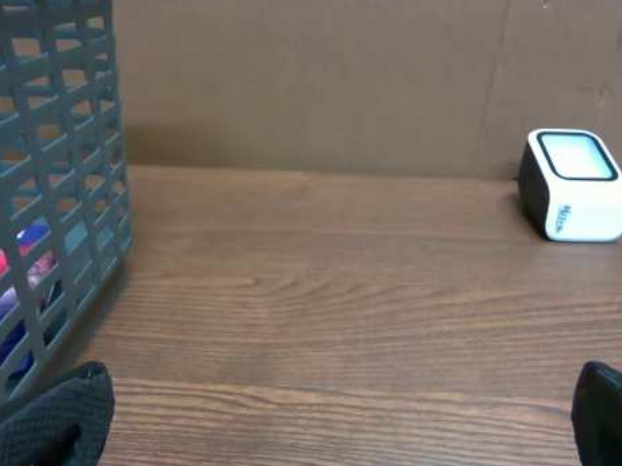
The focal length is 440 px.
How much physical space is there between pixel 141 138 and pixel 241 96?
0.539ft

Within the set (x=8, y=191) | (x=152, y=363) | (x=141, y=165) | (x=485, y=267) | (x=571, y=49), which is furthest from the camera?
(x=141, y=165)

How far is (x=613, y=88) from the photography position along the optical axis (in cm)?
53.6

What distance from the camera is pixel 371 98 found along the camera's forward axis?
0.576 m

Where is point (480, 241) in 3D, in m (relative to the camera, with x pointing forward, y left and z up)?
(0.465, -0.183, -0.009)

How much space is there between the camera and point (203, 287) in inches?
15.72

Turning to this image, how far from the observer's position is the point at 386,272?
1.375ft

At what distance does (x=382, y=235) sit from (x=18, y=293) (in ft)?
1.104

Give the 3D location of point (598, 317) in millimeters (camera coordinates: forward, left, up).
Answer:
(361, -246, -72)

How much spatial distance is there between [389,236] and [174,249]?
8.87 inches

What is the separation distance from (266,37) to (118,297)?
14.16 inches

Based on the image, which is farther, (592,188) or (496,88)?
(496,88)

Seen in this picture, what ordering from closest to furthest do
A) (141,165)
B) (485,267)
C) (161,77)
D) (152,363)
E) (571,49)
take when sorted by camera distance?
(152,363) → (485,267) → (571,49) → (161,77) → (141,165)

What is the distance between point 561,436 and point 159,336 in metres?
0.290

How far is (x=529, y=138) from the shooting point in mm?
494

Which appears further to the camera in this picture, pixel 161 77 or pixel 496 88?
pixel 161 77

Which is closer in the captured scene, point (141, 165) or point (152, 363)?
point (152, 363)

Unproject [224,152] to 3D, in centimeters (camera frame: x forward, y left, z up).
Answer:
(63.9, 12.3, 11.6)

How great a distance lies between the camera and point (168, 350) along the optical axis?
334 mm

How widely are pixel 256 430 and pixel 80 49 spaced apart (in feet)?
0.849

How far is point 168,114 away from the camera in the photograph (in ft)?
2.029

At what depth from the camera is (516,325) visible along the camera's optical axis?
0.354 meters

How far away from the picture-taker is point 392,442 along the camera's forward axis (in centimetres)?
26.6
